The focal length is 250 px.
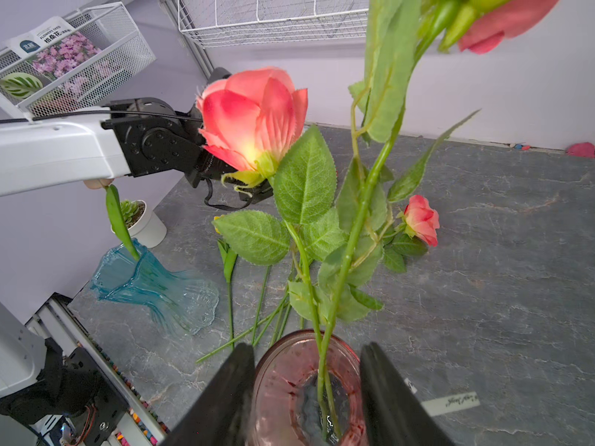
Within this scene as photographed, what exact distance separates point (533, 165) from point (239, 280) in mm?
619

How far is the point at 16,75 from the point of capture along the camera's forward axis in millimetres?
465

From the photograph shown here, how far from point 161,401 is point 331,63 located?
2.365ft

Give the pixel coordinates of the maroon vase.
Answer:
(277,371)

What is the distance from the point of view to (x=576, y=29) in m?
0.35

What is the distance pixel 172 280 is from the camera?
0.41m

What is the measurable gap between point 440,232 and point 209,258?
1.581ft

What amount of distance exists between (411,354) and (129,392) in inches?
19.15

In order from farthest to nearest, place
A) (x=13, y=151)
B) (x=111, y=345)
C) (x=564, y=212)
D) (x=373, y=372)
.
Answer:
(x=111, y=345) > (x=564, y=212) > (x=13, y=151) > (x=373, y=372)

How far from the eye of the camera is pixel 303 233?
17.0cm

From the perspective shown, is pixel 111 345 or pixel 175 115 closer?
pixel 175 115

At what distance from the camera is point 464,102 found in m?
0.49

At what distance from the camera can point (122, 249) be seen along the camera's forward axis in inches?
14.79

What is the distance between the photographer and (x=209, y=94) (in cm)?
15.4

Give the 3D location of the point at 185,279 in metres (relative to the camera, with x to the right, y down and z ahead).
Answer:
(-0.193, 0.091, 0.442)

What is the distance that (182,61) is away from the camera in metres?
0.76

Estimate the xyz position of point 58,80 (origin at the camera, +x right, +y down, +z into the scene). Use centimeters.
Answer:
(-43.1, -24.1, 45.8)

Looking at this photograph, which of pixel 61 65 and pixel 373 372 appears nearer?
pixel 373 372
